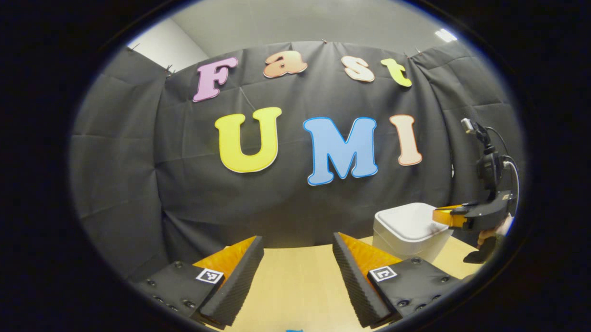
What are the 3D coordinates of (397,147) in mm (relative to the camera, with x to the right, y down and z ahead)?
(477, -99, 598)

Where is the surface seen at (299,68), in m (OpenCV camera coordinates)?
(0.020, -0.523, 0.587)

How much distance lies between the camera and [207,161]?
0.62 meters

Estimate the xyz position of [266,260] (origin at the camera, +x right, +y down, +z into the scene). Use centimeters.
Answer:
(-13.2, 49.0, 57.5)

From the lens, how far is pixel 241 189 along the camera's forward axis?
62.6 centimetres

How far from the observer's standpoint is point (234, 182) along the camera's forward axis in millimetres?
625

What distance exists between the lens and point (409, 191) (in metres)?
0.61

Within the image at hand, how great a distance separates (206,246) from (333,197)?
2.538ft

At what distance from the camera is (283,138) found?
2.011 ft

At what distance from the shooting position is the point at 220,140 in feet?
2.02

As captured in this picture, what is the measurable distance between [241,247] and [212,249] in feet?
2.72

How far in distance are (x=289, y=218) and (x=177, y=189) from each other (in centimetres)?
61.5

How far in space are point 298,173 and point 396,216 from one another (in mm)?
426

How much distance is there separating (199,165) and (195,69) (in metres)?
0.70

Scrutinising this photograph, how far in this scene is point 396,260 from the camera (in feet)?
0.24

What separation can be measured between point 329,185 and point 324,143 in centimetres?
19.4

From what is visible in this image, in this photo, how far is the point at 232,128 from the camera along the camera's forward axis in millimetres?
615

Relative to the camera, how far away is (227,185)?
626 millimetres
